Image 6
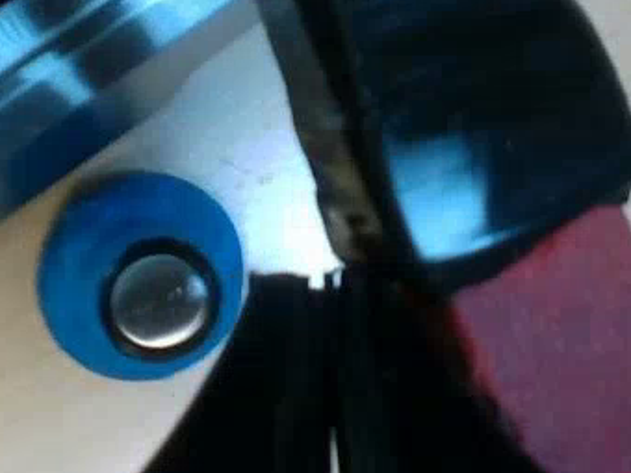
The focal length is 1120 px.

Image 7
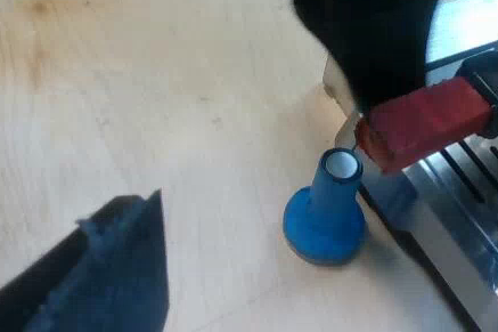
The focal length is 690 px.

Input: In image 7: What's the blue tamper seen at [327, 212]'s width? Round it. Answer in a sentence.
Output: That'd be about 0.05 m.
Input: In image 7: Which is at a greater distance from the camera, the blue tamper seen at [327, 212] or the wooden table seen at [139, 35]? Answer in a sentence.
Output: The more distant is the wooden table.
